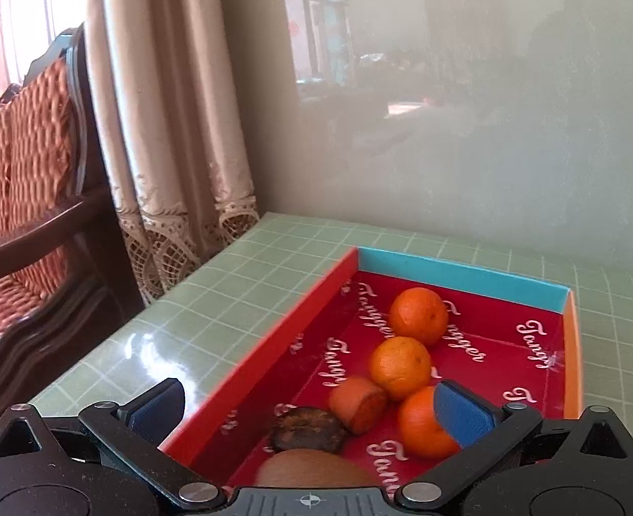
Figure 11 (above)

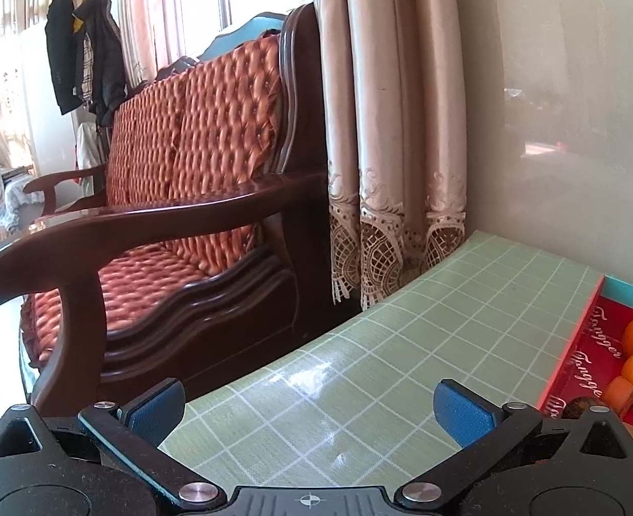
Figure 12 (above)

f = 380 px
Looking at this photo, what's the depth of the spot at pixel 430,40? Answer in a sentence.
Measured from the camera, the spot at pixel 430,40 is 44.7 centimeters away.
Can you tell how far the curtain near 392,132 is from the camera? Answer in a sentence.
Looking through the camera, the curtain near 392,132 is about 49.1 centimeters away.
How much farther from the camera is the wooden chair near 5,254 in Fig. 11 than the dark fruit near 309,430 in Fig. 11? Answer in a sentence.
The depth gap between the dark fruit near 309,430 in Fig. 11 and the farther wooden chair near 5,254 in Fig. 11 is 21.9 centimeters.
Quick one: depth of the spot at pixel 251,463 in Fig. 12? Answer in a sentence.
Looking through the camera, the spot at pixel 251,463 in Fig. 12 is about 20.2 centimeters away.
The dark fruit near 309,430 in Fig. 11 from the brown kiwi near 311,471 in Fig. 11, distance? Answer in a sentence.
The vector from the dark fruit near 309,430 in Fig. 11 to the brown kiwi near 311,471 in Fig. 11 has a length of 3.7 centimeters.
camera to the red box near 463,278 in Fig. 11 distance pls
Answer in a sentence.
The picture puts the red box near 463,278 in Fig. 11 at a depth of 25.4 centimeters.
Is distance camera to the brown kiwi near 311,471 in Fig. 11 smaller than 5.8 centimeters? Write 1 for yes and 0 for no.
0
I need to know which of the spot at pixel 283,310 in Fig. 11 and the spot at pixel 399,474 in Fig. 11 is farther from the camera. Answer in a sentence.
Of the spot at pixel 283,310 in Fig. 11 and the spot at pixel 399,474 in Fig. 11, the one sitting further away is the spot at pixel 283,310 in Fig. 11.
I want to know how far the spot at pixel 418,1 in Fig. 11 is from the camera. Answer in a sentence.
From where the picture was taken, the spot at pixel 418,1 in Fig. 11 is about 34.7 centimeters away.
